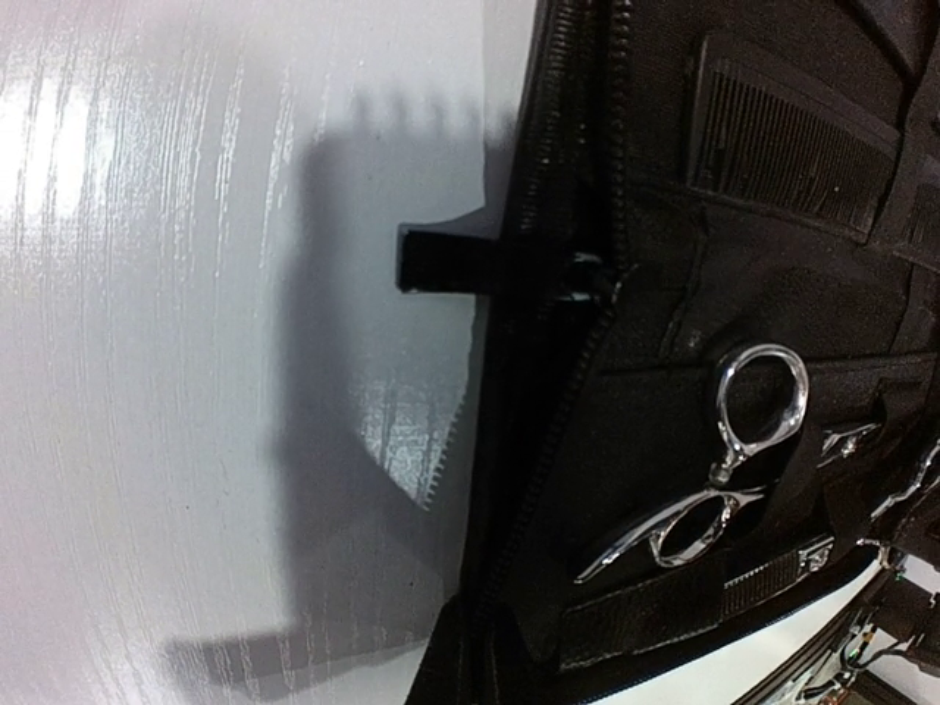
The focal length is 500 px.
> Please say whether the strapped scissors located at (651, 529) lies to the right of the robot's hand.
Yes.
